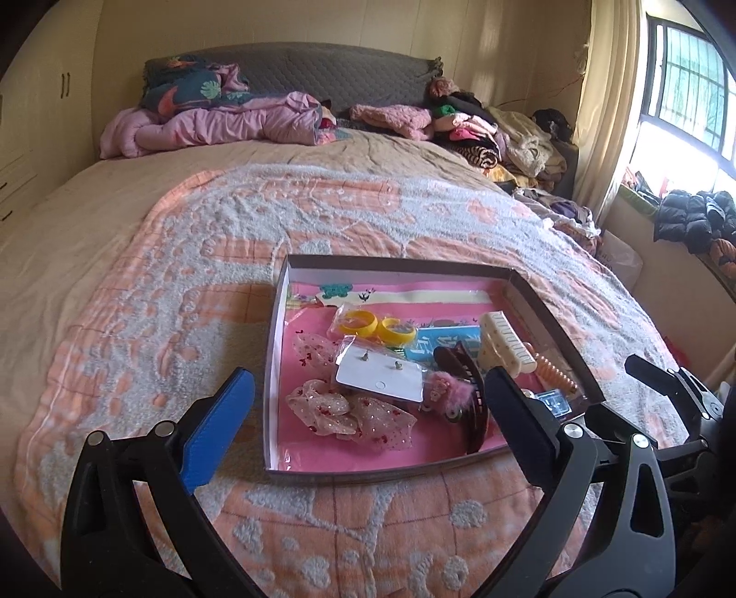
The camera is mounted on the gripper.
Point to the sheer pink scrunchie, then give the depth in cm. column 349, row 413, 17.7cm
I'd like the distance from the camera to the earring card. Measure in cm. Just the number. 19.9
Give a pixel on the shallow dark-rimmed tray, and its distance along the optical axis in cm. column 395, row 264, 32.8cm
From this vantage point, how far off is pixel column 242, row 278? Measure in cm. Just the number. 31.3
